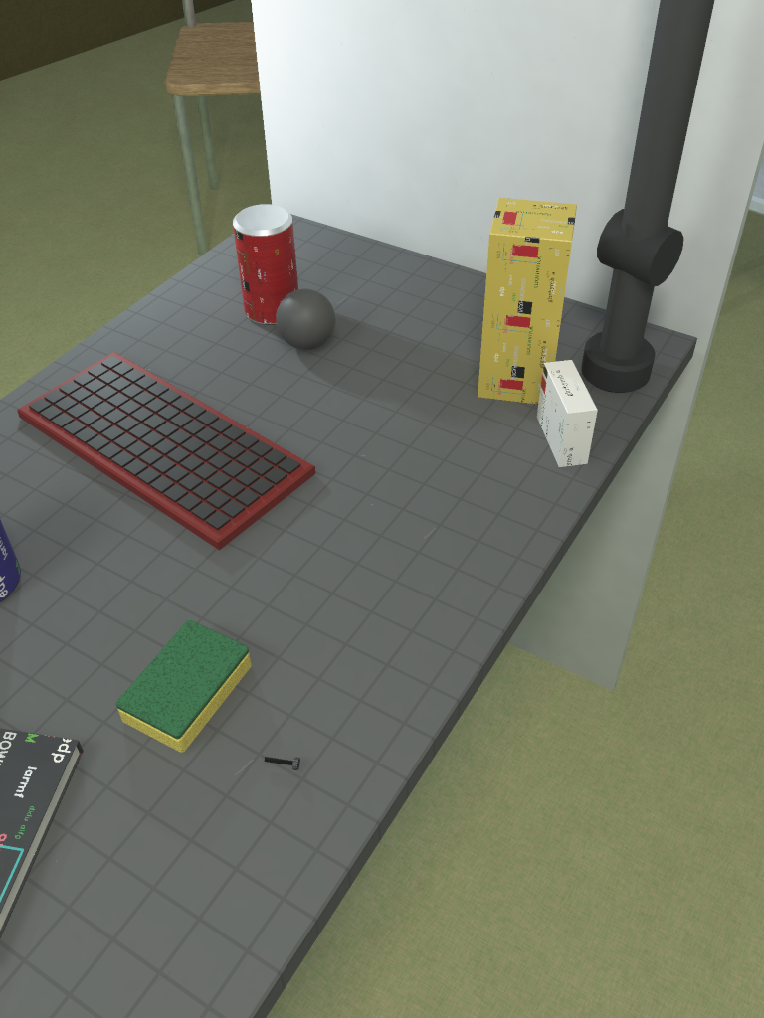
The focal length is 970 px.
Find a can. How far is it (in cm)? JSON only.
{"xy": [265, 259], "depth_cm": 106.3}
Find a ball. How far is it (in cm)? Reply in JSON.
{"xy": [305, 319], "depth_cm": 104.5}
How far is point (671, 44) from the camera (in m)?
0.792
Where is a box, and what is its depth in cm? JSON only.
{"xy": [566, 413], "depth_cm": 90.4}
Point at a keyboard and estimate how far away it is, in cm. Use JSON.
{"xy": [168, 447], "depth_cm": 95.3}
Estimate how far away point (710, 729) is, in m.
1.568
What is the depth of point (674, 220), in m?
1.049
